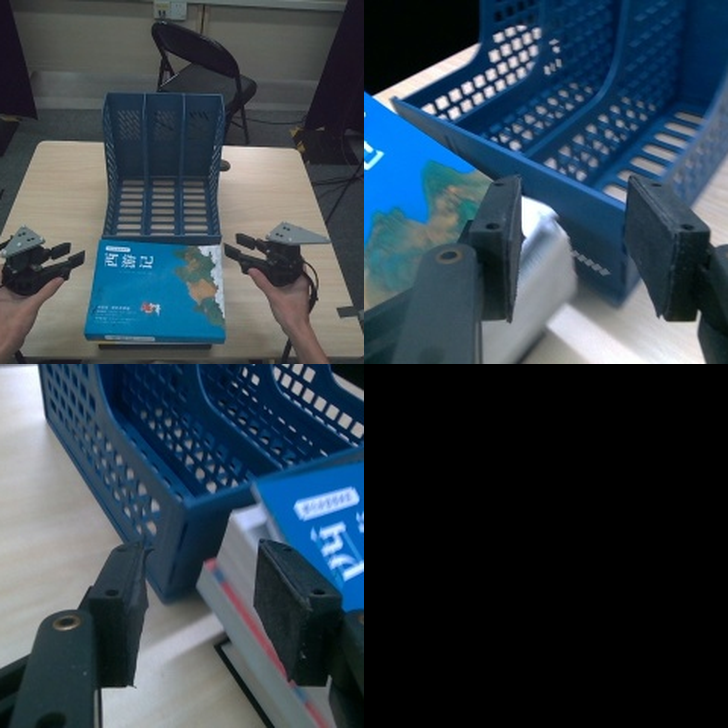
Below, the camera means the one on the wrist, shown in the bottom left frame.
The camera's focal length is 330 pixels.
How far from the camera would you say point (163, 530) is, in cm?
20.2cm
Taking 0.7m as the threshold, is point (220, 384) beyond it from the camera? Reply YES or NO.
NO
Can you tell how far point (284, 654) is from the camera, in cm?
8.2cm
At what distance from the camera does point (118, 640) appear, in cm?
7.2cm
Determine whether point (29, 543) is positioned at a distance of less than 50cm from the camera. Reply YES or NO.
YES
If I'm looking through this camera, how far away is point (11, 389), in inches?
14.7in
